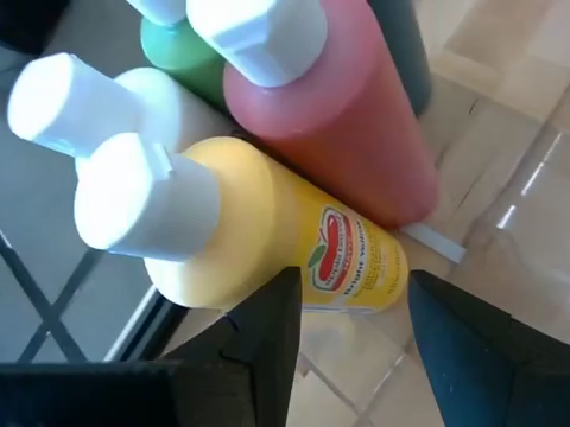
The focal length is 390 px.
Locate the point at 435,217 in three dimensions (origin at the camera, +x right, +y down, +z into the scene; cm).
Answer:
(8.6, 0.2, 21.3)

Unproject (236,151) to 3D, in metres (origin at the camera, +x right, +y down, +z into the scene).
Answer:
(-0.013, -0.017, 0.106)

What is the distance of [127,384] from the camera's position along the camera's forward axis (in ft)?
0.120

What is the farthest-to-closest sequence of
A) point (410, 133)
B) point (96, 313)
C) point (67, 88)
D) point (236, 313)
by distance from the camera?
point (96, 313) → point (410, 133) → point (67, 88) → point (236, 313)

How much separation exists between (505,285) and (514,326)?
14.3 cm

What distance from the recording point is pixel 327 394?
221 mm

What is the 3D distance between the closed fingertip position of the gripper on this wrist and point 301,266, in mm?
17

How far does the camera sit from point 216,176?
10.3cm

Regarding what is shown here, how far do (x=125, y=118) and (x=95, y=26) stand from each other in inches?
88.27

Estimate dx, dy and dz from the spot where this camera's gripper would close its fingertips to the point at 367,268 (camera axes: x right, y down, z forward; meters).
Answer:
(0.013, 0.002, 0.043)

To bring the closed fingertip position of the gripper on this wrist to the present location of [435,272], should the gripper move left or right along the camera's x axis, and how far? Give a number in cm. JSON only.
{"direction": "right", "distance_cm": 6.3}

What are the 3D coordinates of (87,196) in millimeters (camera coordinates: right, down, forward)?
(-44, -4, 90)

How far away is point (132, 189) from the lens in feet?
0.272

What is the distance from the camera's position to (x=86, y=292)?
5.211 feet

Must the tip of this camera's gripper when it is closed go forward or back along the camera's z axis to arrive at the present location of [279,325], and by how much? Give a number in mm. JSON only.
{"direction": "back", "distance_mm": 32}

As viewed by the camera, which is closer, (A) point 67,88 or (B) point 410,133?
(A) point 67,88

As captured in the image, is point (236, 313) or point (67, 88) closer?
point (236, 313)

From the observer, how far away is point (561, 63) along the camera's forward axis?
0.650 ft

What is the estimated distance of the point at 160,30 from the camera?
5.05 inches

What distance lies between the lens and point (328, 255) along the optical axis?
0.122 m

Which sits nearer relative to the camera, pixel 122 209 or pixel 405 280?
pixel 122 209

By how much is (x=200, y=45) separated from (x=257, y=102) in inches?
1.41

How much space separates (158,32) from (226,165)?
58mm

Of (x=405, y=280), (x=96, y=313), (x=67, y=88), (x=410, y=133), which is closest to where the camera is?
(x=67, y=88)

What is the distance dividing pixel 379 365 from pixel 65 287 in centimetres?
174.0

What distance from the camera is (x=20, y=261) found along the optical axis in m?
1.838
